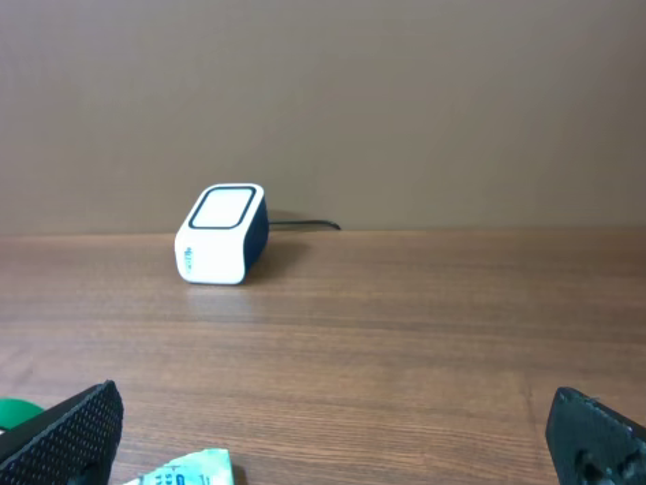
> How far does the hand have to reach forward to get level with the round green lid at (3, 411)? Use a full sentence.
The axial distance from the jaws to the round green lid at (3, 411) is 0.137 meters.
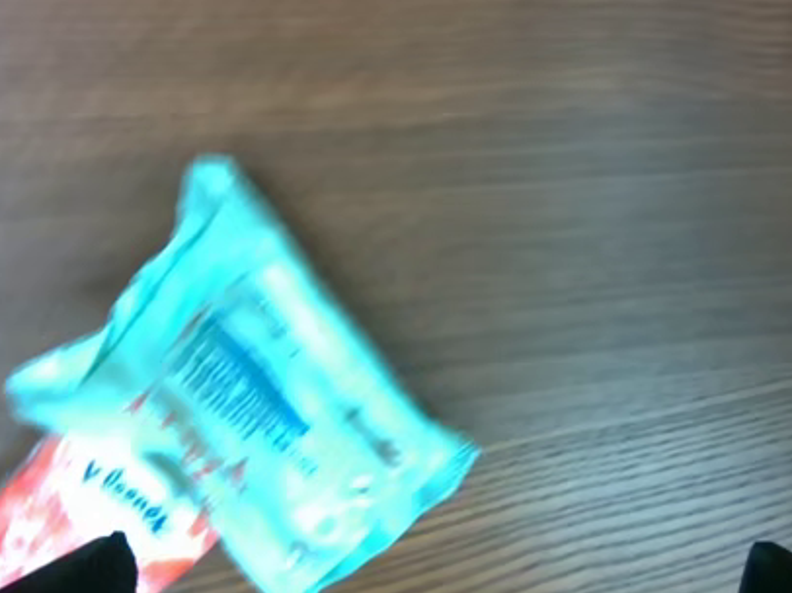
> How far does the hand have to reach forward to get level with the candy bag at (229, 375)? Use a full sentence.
The axial distance from the jaws to the candy bag at (229, 375) is 0.081 meters.
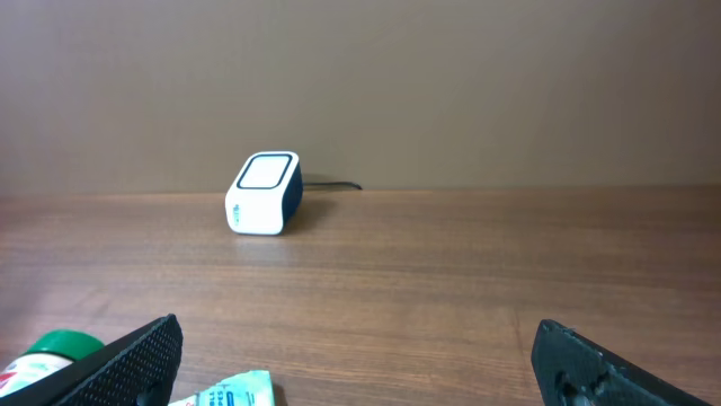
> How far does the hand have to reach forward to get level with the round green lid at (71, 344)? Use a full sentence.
The axial distance from the jaws to the round green lid at (71, 344) is 0.132 meters.
